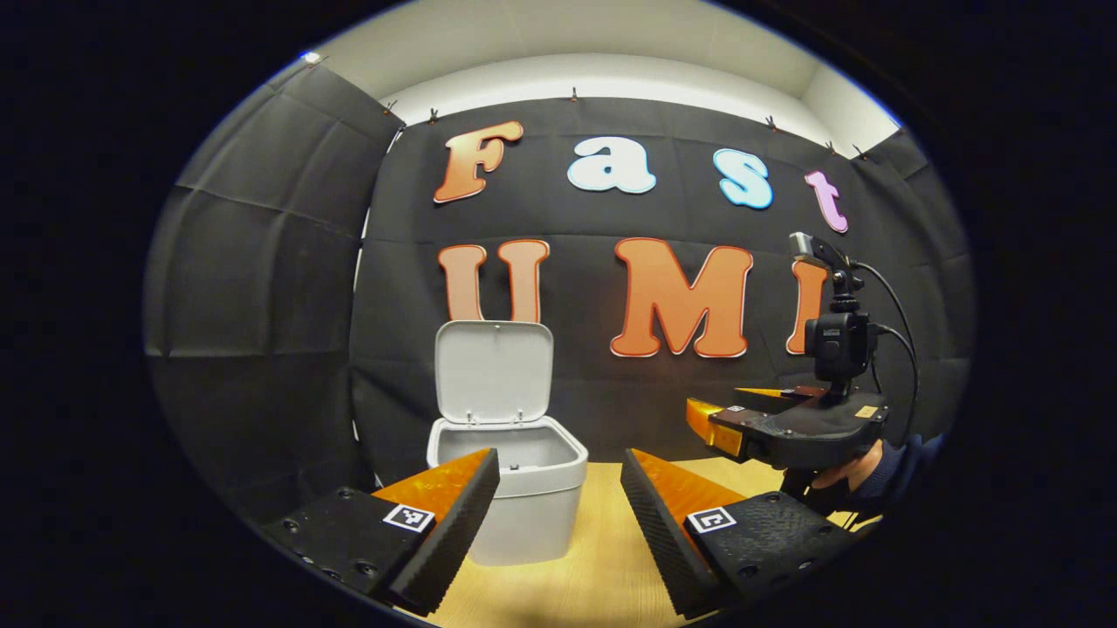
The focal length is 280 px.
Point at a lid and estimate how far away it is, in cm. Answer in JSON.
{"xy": [494, 354], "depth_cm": 49.4}
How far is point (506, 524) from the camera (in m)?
0.30
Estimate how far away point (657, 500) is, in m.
0.08
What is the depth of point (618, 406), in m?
0.72
